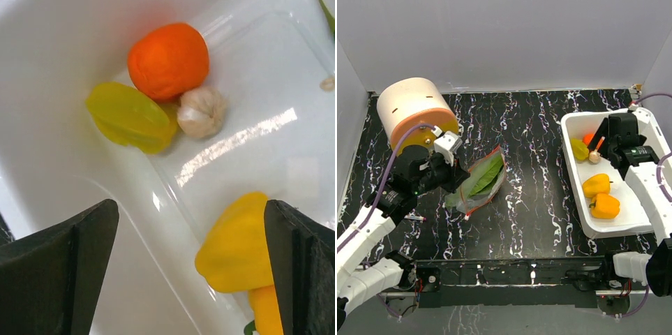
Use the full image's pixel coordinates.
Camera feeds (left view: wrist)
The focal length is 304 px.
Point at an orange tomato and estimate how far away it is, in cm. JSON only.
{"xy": [169, 60], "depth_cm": 24.6}
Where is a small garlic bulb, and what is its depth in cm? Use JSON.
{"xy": [200, 111], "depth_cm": 26.7}
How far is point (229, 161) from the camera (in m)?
0.303
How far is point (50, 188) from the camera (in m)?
0.214
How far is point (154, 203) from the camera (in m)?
0.316
